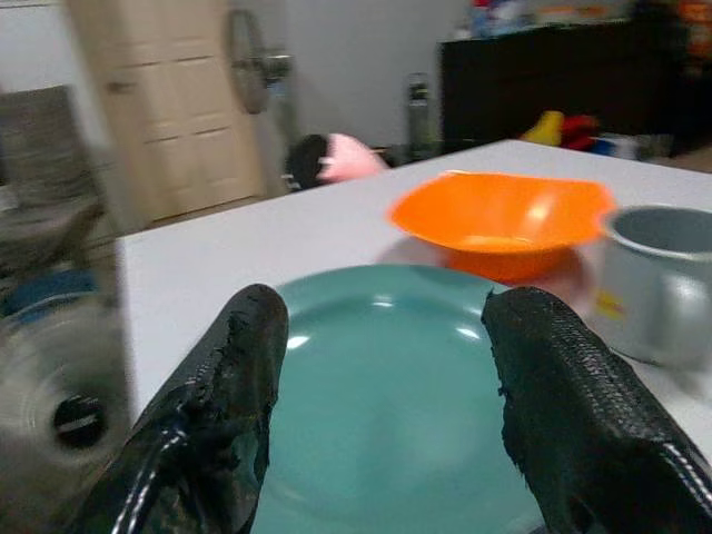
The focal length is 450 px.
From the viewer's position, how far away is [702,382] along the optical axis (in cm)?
25.8

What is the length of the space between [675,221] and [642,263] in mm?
66

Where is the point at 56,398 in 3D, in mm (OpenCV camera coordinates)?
(-535, 241, 809)

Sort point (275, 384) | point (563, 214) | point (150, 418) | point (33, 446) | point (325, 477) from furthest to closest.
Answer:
point (33, 446)
point (563, 214)
point (325, 477)
point (275, 384)
point (150, 418)

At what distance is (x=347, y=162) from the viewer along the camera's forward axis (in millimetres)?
965

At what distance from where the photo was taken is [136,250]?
0.537 metres

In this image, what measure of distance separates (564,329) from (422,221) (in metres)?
0.357

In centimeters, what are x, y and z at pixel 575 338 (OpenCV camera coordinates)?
(3.5, 1.2, 7.2)

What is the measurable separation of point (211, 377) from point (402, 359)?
23.3 cm

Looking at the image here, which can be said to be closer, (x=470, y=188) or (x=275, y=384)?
(x=275, y=384)

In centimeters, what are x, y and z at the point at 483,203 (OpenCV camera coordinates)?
(13.0, -6.2, 45.5)

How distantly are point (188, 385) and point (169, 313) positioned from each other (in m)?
0.355

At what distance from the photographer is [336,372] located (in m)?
0.286

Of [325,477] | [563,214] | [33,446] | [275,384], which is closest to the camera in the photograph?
[275,384]

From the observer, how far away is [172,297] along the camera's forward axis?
0.416 m

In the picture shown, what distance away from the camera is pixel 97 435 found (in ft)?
2.612

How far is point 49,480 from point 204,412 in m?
0.993

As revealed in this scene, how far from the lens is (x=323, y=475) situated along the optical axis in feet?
0.720

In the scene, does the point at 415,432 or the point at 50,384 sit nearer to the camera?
the point at 415,432

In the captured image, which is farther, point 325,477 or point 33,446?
point 33,446

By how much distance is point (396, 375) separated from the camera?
276mm

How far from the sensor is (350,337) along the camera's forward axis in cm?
31.3

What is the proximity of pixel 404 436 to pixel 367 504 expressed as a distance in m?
0.042
